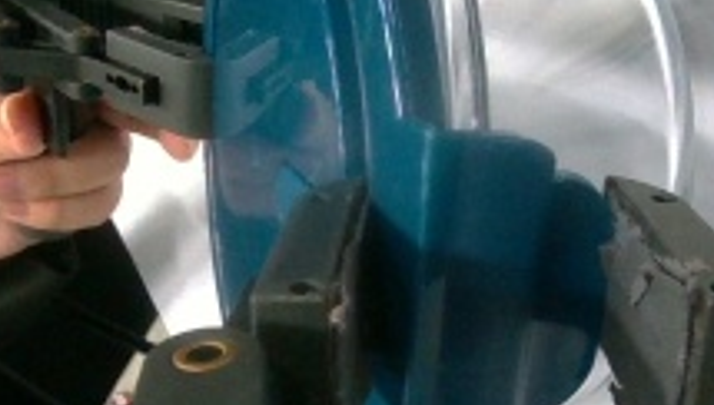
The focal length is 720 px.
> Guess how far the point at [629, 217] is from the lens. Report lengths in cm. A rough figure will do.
9 centimetres
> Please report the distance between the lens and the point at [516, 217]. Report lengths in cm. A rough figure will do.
9 centimetres
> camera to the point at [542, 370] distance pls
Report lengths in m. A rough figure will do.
0.10 metres
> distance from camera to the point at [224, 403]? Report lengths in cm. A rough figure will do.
6 centimetres
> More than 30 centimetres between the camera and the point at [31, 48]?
no
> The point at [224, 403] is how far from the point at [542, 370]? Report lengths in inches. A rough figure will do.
2 inches
